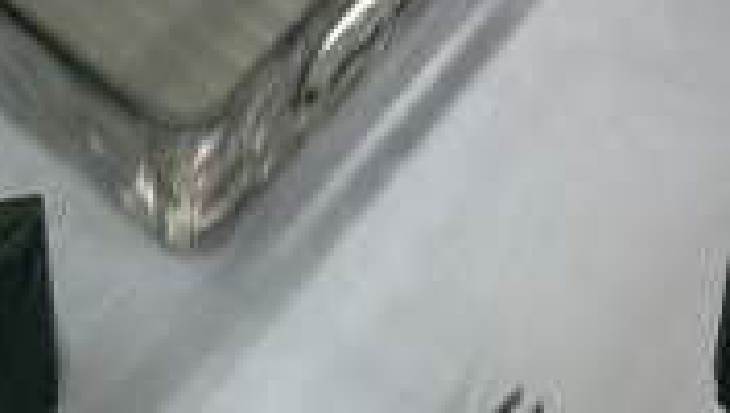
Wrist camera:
[INFO] the surface at (x=719, y=134) depth (from camera): 25.1 centimeters
[INFO] the surface at (x=146, y=406) range from camera: 20.2 centimeters
[INFO] which nearer the surface at (x=51, y=105) or the surface at (x=117, y=10): the surface at (x=51, y=105)
[INFO] the surface at (x=670, y=328) z distance from camera: 22.9 centimeters
[INFO] the surface at (x=455, y=249) z-depth: 22.7 centimeters
[INFO] the surface at (x=142, y=55) distance from viewpoint: 22.9 centimeters
